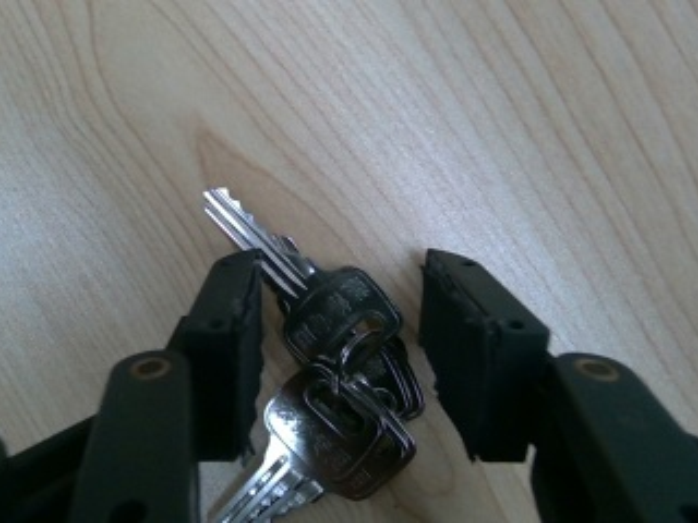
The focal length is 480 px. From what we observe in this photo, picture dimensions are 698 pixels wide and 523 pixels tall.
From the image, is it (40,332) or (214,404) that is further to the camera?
(40,332)

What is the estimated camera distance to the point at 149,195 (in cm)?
10.7

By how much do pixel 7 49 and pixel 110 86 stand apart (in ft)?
0.085

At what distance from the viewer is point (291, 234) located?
0.110 meters

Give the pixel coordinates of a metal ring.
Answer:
(337, 378)

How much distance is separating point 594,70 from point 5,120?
0.138 metres

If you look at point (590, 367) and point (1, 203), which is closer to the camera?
point (590, 367)

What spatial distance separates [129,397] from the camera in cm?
5.8

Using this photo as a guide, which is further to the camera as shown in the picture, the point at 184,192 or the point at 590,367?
the point at 184,192

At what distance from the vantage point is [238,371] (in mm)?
69

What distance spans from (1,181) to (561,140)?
132mm

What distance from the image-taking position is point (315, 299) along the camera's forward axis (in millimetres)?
104

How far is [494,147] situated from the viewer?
4.46 inches

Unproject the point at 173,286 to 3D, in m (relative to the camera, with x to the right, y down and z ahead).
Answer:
(-0.041, 0.006, 0.108)

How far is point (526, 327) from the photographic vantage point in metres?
0.072

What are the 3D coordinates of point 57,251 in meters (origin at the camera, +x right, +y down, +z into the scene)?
(-0.069, -0.002, 0.105)

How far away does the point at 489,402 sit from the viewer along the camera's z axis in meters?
0.073

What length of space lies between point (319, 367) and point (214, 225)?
0.132 ft
